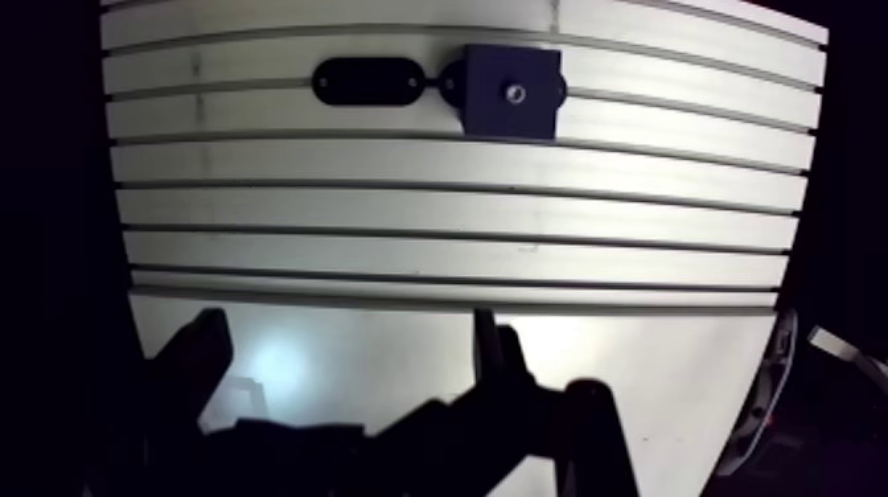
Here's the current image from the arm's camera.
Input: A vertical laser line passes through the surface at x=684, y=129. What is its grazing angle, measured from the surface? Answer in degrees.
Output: 90
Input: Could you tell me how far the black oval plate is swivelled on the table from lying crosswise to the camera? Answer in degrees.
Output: 2
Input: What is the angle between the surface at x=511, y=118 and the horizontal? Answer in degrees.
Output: 2
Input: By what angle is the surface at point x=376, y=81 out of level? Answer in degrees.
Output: 17
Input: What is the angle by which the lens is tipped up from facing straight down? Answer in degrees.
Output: 20
